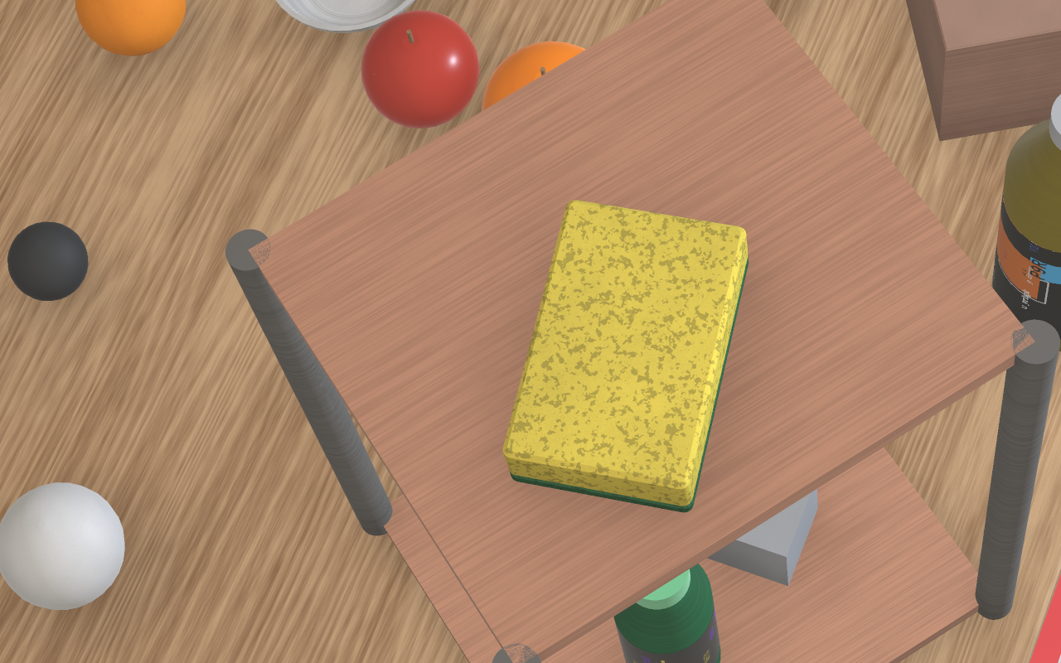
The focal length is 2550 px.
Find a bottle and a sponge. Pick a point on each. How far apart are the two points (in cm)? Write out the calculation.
Bottle: pixel (672, 623), depth ~ 115.4 cm
Sponge: pixel (627, 355), depth ~ 96.1 cm
Difference in the image plane ~ 12.6 cm
Depth difference = 115.4 - 96.1 = 19.3 cm
Straight-line distance = sqrt(difference in the image plane**2 + depth difference**2) = sqrt(12.6**2 + 19.3**2) = 23.0 cm
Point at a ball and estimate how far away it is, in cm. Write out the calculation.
Location: (47, 261)
Opposite edges: (48, 222), (48, 300)
Span in pixels = 300 - 222 = 78 px
True span ~ 4.2 cm
Distance from the camera = focal length * true span / span in pixels = 2550 * 4.2 / 78 = 137.3 cm
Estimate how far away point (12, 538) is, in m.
1.27
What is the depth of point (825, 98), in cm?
102.9
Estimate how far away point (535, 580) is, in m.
0.96
